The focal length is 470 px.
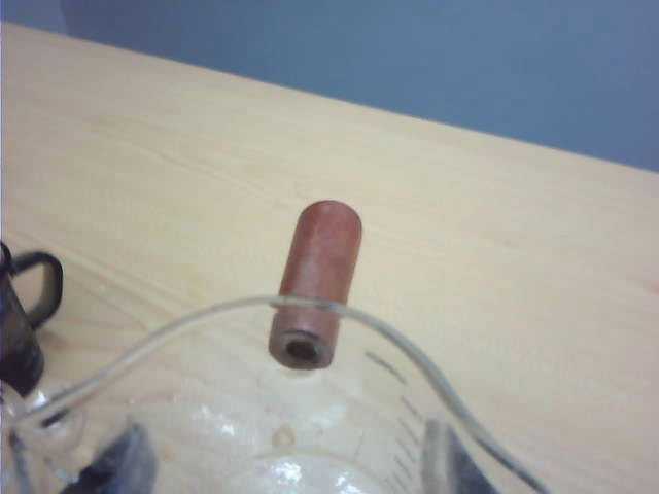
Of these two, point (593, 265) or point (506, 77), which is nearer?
point (593, 265)

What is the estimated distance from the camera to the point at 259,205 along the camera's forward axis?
346mm

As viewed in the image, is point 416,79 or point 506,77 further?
point 416,79

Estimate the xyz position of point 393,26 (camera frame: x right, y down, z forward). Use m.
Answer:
(0.176, -0.661, 1.417)

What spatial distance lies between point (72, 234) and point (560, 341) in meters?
0.301

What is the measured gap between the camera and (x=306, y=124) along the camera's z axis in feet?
1.560

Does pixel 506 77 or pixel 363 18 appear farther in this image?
pixel 363 18

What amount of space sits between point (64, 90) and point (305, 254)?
0.505 m

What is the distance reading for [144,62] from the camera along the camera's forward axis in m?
0.592

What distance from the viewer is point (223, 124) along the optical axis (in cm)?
45.9

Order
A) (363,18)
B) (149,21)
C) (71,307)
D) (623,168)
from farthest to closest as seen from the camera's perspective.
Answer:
(149,21), (363,18), (623,168), (71,307)

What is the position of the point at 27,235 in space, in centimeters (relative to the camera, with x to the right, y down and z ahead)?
(-19.5, -0.7, 29.7)

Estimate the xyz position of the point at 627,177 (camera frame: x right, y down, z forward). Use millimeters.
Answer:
(269, -63, 433)

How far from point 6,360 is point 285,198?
211 millimetres

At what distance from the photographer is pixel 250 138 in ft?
1.437

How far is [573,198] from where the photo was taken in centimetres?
39.3

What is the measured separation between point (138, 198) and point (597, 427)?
315mm

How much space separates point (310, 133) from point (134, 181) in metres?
0.175

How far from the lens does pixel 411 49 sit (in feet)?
4.685

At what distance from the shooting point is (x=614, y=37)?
1177 millimetres

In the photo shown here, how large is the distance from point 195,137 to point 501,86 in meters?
1.165

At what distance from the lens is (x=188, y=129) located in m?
0.444

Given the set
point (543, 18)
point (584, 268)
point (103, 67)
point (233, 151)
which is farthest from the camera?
point (543, 18)
